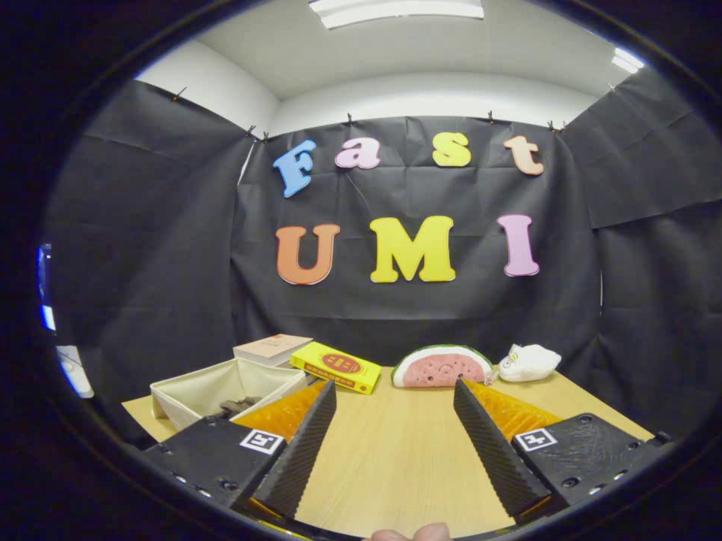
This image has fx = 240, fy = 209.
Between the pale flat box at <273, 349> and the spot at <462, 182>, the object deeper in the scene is the spot at <462, 182>.
